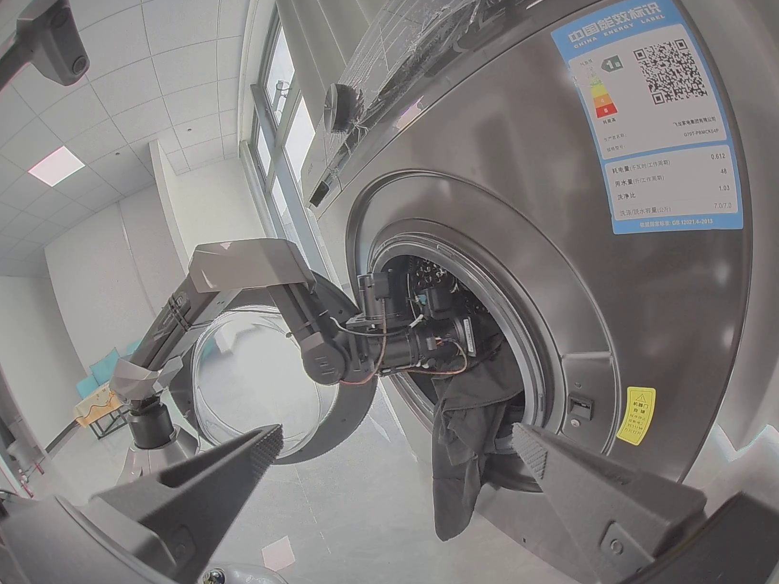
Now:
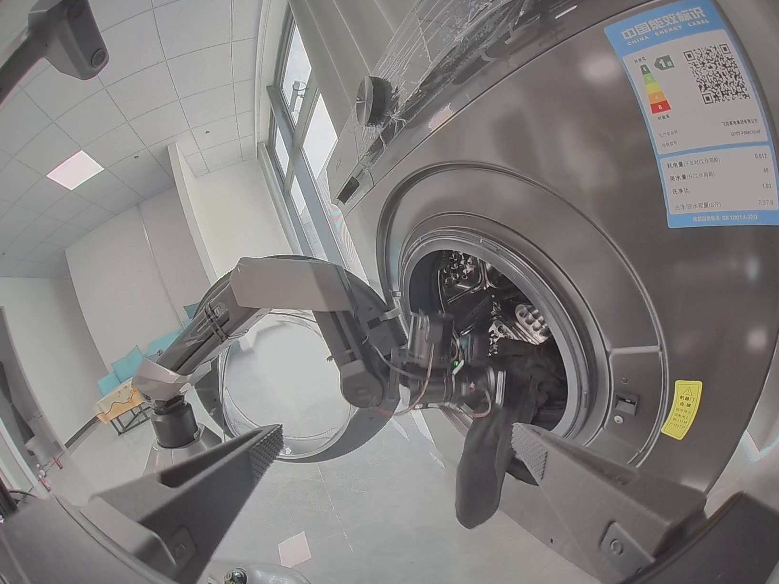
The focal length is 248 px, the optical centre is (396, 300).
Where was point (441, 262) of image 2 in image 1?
[409, 266]
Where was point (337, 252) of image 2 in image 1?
[317, 254]
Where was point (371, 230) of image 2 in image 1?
[340, 234]
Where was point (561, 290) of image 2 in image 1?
[513, 295]
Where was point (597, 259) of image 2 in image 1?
[546, 266]
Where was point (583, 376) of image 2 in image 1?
[538, 380]
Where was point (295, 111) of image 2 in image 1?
[278, 110]
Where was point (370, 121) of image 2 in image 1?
[335, 128]
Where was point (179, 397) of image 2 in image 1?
[155, 398]
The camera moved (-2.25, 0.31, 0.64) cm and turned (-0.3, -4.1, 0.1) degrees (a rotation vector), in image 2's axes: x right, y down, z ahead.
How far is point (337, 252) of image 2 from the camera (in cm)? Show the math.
In image 1: (317, 254)
Lens distortion: small
Corrected for the turn = (317, 254) rotated by (0.3, 4.1, -0.1) degrees = (336, 254)
Parallax in y = 254 − 252 = 2 px, too small to triangulate
Estimated depth ≈ 260.2 cm
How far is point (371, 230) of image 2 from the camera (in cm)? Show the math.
In image 1: (340, 234)
Lens distortion: small
Corrected for the turn = (340, 234) rotated by (0.3, 4.1, -0.1) degrees = (358, 234)
Parallax in x = 358 − 371 = -13 px
Pixels from centre = 358 − 396 = -38 px
Depth = (focal length × move right − pixels from centre × move ahead) ÷ parallax = (248 × (-2.25) − (-38) × 0.64) ÷ (-13) = (-558 − (-24.32)) ÷ (-13) = -533.68 ÷ (-13) = 41.1 cm
